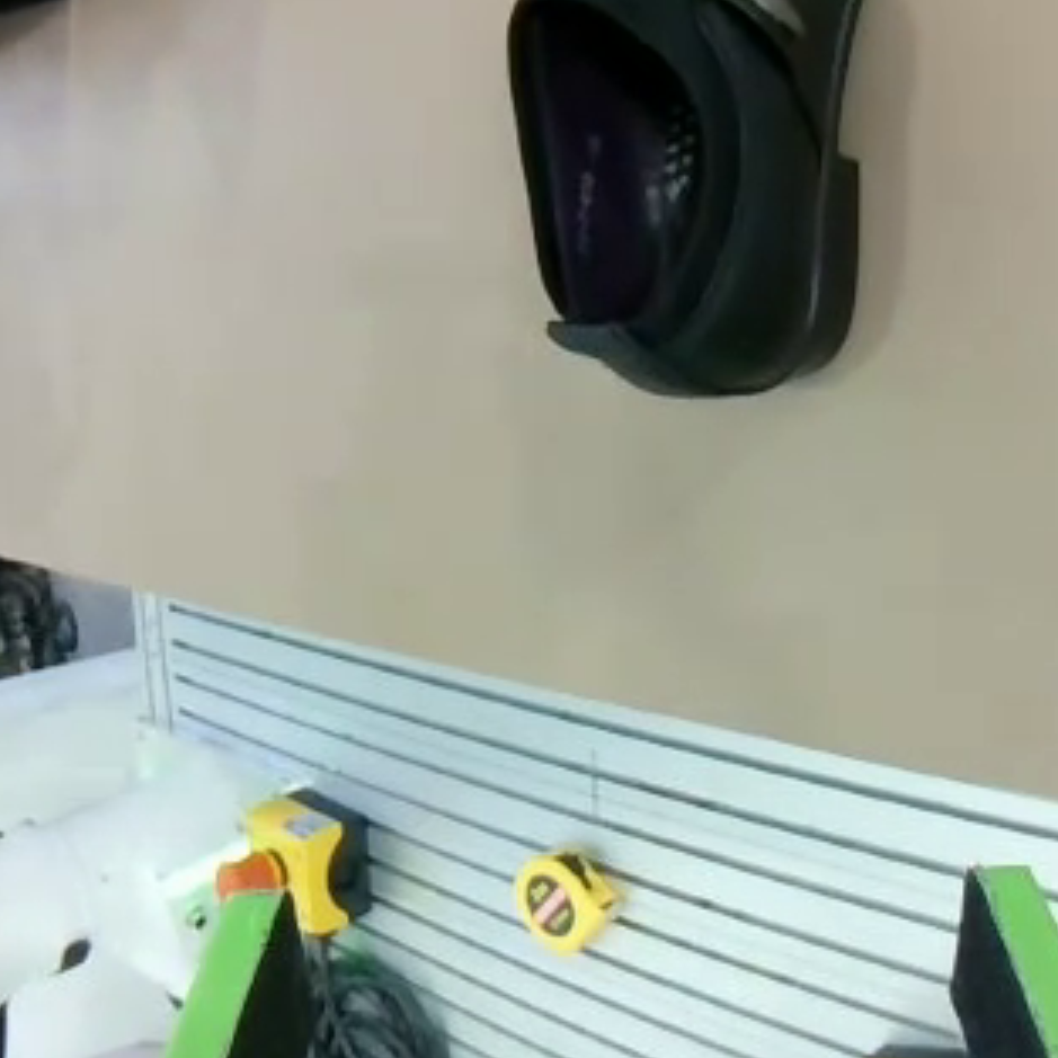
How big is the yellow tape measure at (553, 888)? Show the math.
Actual size ≈ 5.7 cm
Endpoints: (528, 863), (595, 930)
Size in the image = √((595 − 528)² + (930 − 863)²) = 95 px
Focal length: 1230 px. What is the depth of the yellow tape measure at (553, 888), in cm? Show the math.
Distance from the camera = focal length × actual size / size in the image = 1230 × 5.7 / 95 = 73.8 cm
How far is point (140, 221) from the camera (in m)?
0.66
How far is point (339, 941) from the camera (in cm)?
88.6
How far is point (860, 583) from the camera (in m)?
0.41
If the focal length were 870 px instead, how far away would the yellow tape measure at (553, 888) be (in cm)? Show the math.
Distance from the camera = focal length × actual size / size in the image = 870 × 5.7 / 95 = 52.2 cm
